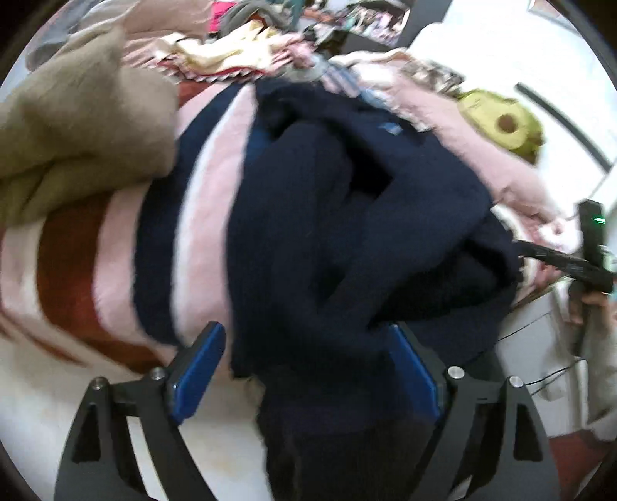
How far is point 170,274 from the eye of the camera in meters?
0.139

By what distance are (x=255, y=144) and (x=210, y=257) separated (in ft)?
0.456

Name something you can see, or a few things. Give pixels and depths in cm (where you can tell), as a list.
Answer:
- green avocado-shaped plush toy (501,123)
- white headboard (559,77)
- dark navy fleece sweater (347,216): 17.2 cm
- crumpled tan fuzzy garment (77,127)

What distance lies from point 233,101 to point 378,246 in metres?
0.323

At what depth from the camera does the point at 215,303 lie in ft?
0.491

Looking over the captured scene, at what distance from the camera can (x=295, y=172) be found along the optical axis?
0.147 meters

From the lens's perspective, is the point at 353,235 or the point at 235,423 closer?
the point at 353,235

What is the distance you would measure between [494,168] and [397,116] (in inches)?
9.68

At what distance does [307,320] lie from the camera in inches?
4.99

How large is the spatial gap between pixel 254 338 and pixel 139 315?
8.7cm

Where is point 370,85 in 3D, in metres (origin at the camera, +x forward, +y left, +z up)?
(0.742, -0.259, 0.708)

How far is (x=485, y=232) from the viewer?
229 millimetres

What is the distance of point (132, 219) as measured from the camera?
13.5 centimetres

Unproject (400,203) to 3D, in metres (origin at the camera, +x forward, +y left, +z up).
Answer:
(0.173, -0.073, 0.045)

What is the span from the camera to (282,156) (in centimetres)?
15.3

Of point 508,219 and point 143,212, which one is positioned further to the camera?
point 508,219

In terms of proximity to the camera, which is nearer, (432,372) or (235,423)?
(432,372)

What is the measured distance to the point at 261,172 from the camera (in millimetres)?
155
